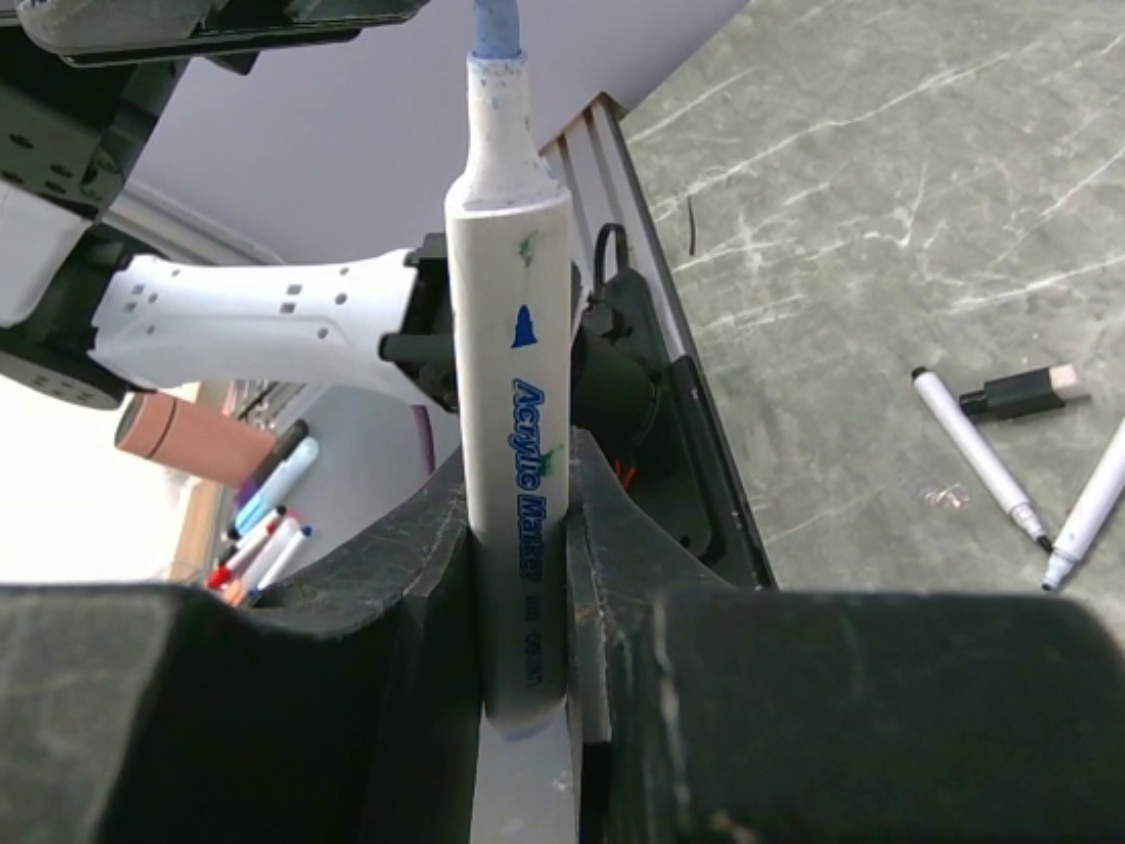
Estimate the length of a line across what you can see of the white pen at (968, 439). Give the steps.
Real span: about 8.6 cm
Edge pixels: (915, 368), (1051, 550)
Span in pixels = sqrt((1051 - 915)^2 + (550 - 368)^2) = 227 px
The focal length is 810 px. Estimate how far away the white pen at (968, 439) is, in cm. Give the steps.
Distance = focal length * real span / span in pixels = 810 * 8.6 / 227 = 30.7 cm
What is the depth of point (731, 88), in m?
0.520
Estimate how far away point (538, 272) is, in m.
0.085
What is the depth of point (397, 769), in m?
0.065
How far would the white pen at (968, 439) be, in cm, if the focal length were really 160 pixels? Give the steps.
Distance = focal length * real span / span in pixels = 160 * 8.6 / 227 = 6.1 cm
